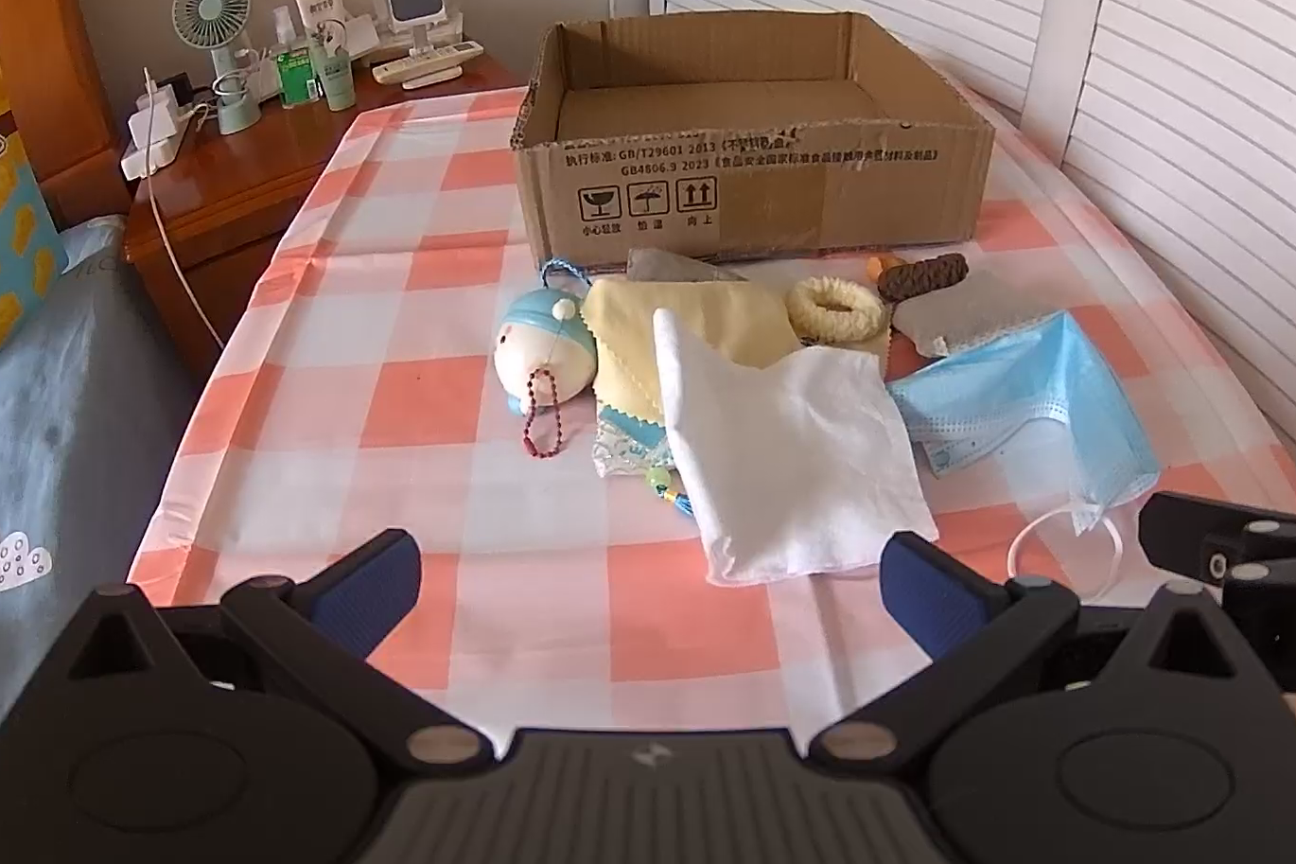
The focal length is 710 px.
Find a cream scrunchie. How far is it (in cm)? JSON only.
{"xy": [840, 312], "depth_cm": 32.5}
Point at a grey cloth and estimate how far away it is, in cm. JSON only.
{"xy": [646, 261], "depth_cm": 33.6}
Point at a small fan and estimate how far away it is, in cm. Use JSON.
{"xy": [210, 9], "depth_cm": 63.5}
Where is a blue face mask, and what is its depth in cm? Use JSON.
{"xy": [961, 406], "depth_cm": 27.0}
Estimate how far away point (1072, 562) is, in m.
0.230
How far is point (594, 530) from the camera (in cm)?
26.1
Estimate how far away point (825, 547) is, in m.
0.237
